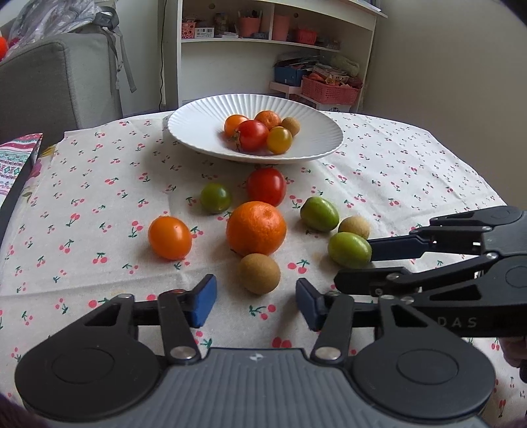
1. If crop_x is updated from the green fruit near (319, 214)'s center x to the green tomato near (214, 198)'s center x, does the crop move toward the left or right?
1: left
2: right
1
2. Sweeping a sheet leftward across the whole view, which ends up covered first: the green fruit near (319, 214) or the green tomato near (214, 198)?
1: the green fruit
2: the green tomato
1
